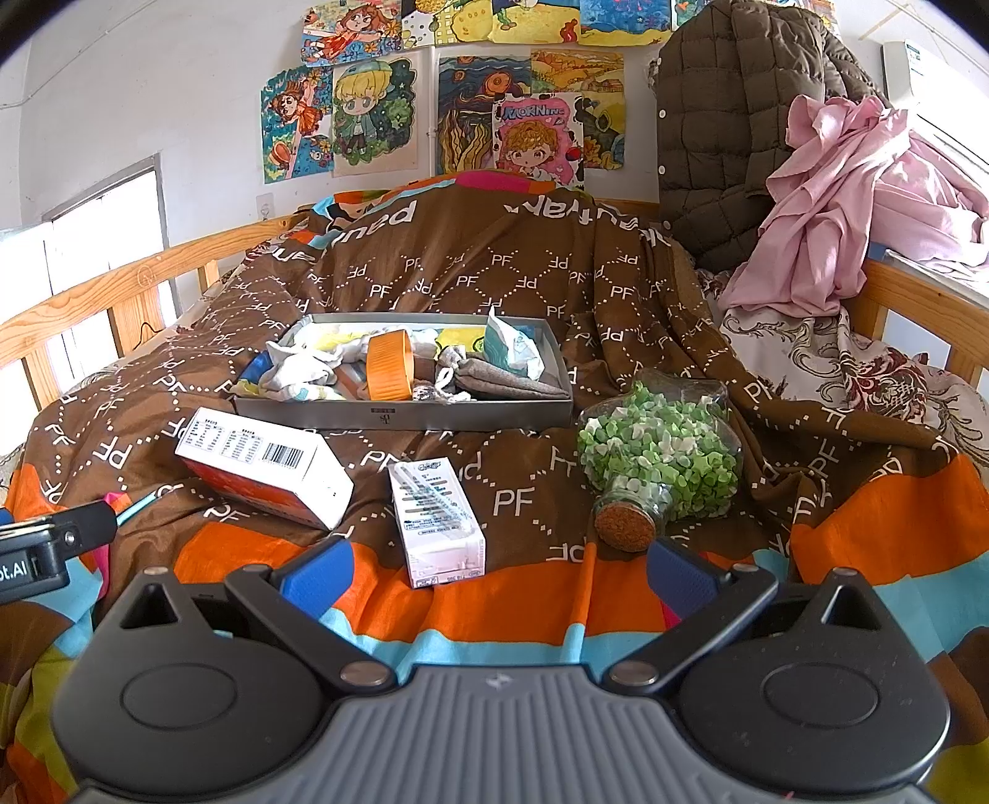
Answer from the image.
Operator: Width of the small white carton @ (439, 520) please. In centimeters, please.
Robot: 5.3 centimeters
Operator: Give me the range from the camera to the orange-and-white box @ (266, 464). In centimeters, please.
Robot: 28.4 centimeters
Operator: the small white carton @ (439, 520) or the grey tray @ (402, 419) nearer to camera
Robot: the small white carton
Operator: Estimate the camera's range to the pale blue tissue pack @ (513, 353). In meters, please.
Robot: 0.463 meters
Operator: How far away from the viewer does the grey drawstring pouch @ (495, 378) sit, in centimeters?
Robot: 44.3 centimeters
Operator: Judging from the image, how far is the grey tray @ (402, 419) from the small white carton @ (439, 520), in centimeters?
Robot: 15.3 centimeters
